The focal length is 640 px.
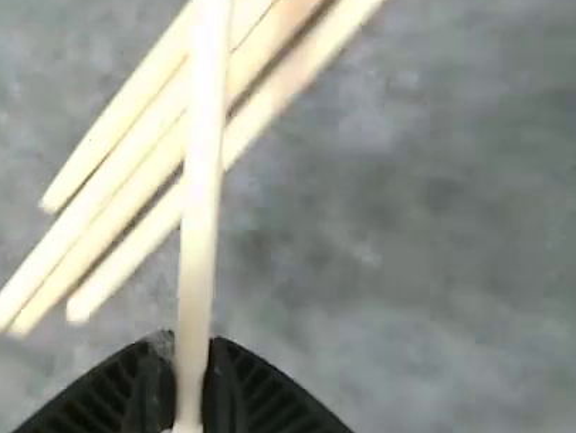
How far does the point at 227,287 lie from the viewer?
0.158 meters

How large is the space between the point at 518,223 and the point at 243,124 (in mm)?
72

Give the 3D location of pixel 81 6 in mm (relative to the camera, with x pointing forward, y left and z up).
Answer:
(131, 42, 43)

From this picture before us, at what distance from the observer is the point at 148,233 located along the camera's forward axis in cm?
14.7

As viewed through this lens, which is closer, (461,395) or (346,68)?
(346,68)

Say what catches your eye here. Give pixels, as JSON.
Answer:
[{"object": "single chopstick", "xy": [205, 124]}]

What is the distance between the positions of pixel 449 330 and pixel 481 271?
0.017 metres

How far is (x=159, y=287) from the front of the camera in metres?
0.154

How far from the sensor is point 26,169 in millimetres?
140

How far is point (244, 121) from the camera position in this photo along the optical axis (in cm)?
14.0

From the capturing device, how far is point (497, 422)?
0.603 feet

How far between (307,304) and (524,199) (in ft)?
0.187

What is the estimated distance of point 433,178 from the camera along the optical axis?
15.5cm

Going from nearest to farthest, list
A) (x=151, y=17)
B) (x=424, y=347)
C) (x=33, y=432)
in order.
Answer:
(x=33, y=432), (x=151, y=17), (x=424, y=347)

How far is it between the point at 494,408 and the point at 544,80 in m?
0.088

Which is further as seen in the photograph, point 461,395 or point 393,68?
point 461,395

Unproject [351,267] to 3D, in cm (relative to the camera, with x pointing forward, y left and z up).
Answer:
(16.0, -1.5, -1.3)

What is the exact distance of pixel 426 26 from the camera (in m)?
0.143
